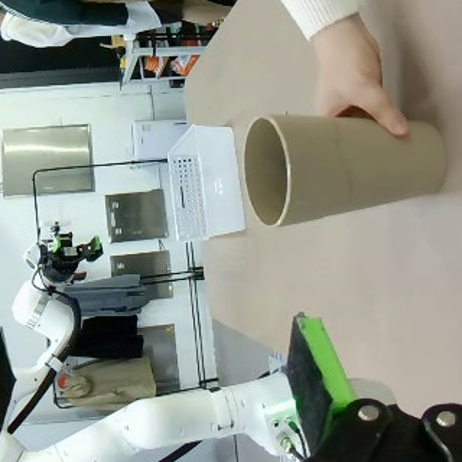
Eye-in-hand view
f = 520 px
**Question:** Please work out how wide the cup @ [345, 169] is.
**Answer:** I'd estimate 7.2 centimetres.

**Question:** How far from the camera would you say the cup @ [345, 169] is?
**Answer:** Around 37.3 centimetres.

